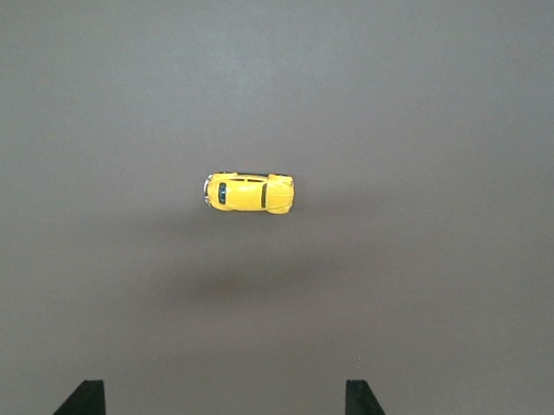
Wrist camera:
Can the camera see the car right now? yes
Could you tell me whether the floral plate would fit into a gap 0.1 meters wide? no floral plate in this image
